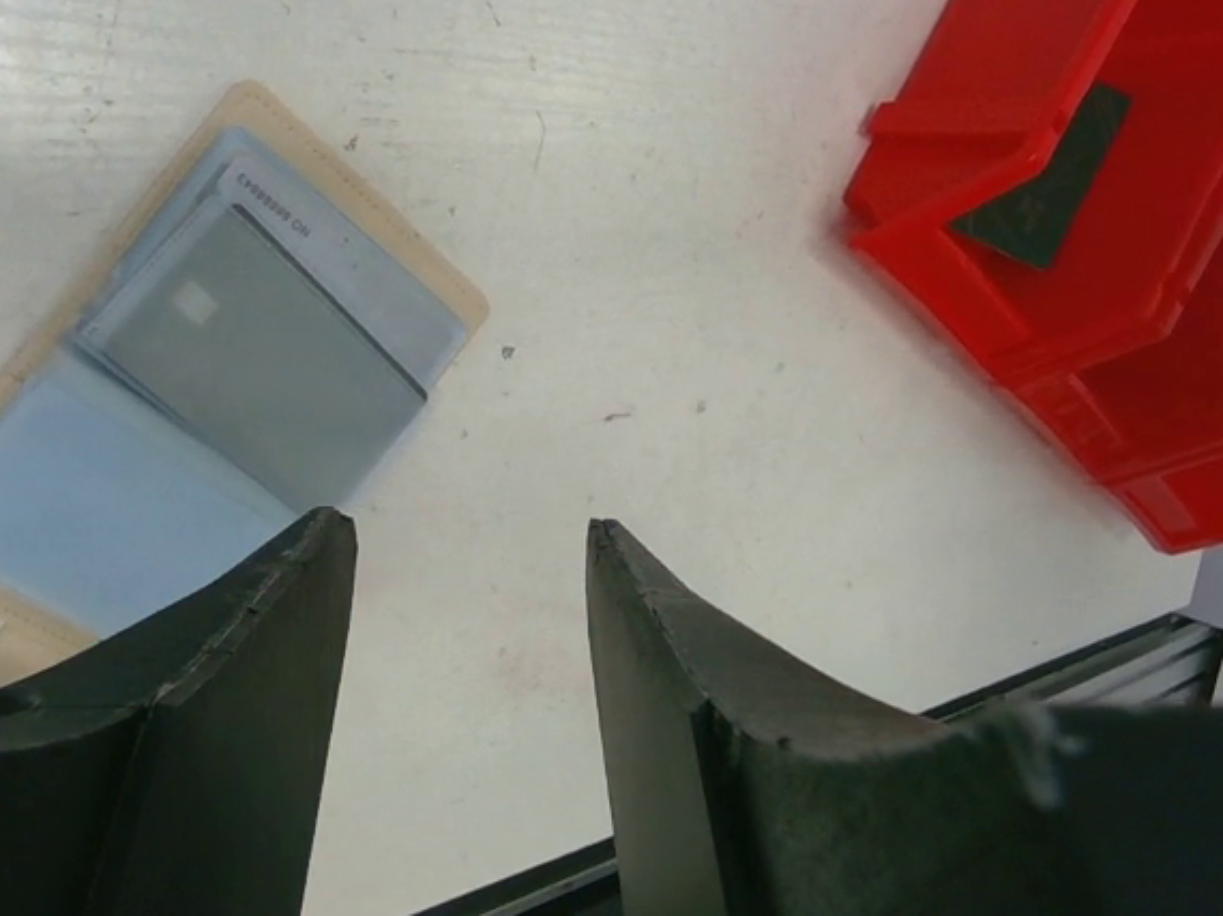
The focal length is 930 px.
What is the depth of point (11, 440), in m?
0.246
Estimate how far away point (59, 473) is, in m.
0.254
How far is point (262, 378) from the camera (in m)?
0.268
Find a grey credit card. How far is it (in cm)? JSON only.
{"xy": [219, 331], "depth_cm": 25.7}
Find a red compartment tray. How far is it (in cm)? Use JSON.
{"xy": [1200, 376], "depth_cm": 45.7}
